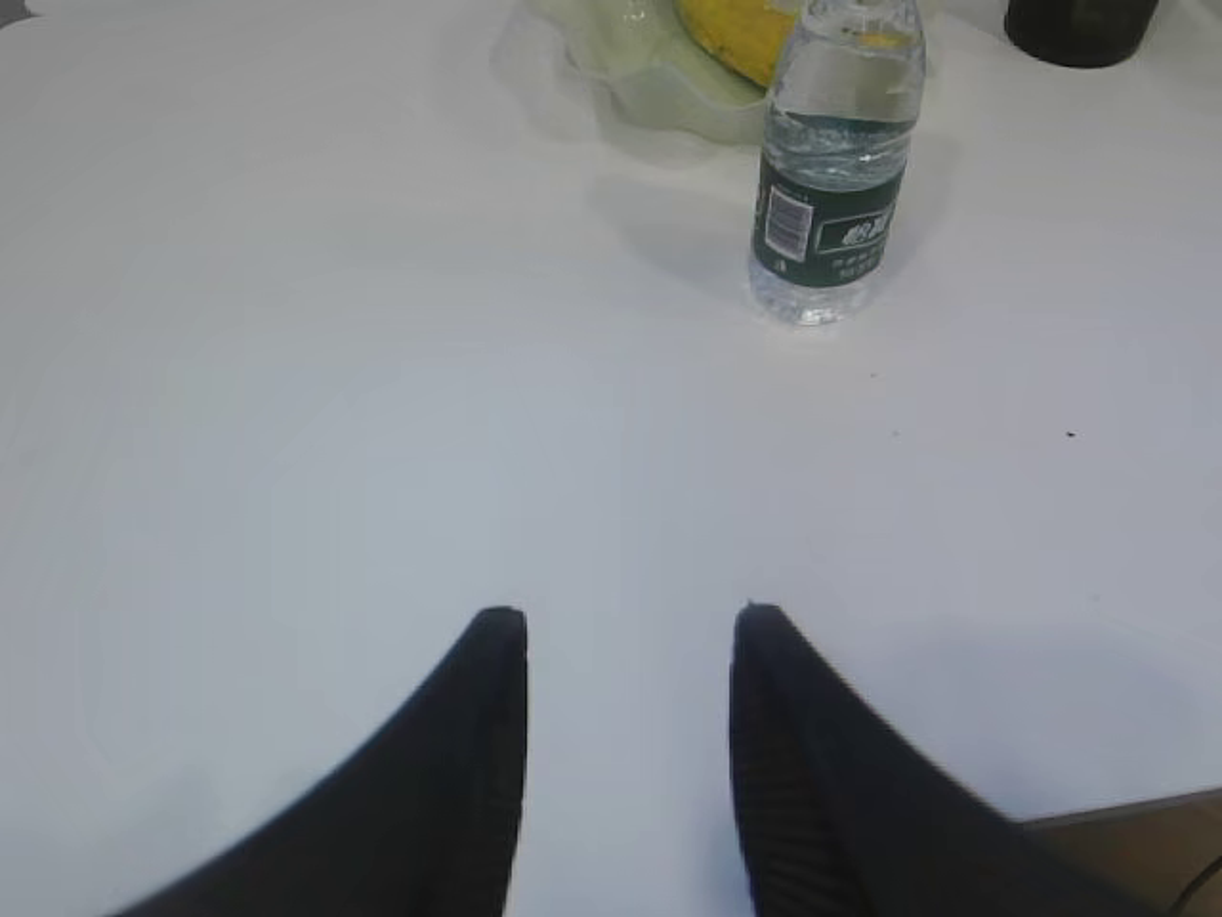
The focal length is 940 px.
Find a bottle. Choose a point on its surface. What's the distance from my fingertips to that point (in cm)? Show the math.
Where the fingertips would meet: pixel (627, 676), depth ~ 12.0 cm
Bottle: pixel (850, 71), depth ~ 34.2 cm
Ahead = object depth - fingertip depth = 34.2 - 12.0 = 22.2 cm
Right of the fingertips ~ 8.5 cm
Down from the fingertips ~ -16.1 cm
Distance = sqrt(ahead**2 + right**2 + down**2) = sqrt(22.2**2 + 8.5**2 + (-16.1)**2) = 28.7 cm
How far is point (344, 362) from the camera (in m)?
0.44
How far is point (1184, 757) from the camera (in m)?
0.32
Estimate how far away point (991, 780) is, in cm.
32.0
